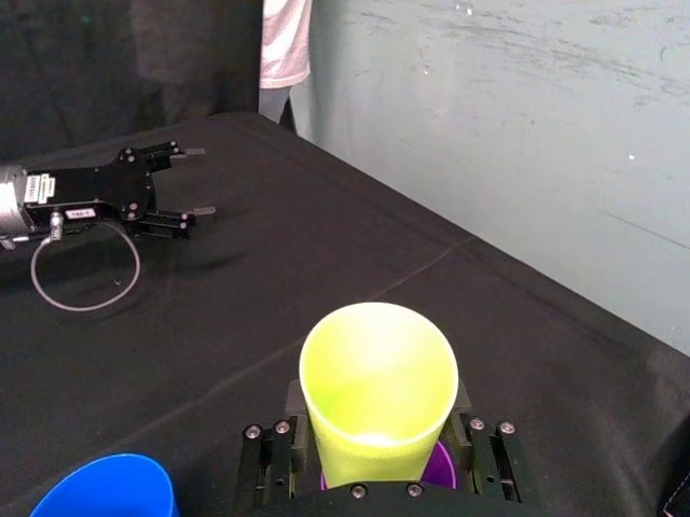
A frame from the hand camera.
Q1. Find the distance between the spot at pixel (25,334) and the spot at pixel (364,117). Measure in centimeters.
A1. Just about 82.9 cm.

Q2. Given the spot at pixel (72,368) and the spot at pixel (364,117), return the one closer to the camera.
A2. Pretty sure it's the spot at pixel (72,368).

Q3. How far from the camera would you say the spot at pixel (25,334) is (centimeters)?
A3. 38.4 cm, roughly.

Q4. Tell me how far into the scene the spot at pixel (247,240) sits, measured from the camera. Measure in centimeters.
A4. 49.7 cm.

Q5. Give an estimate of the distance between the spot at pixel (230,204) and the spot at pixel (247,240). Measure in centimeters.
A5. I get 9.2 cm.

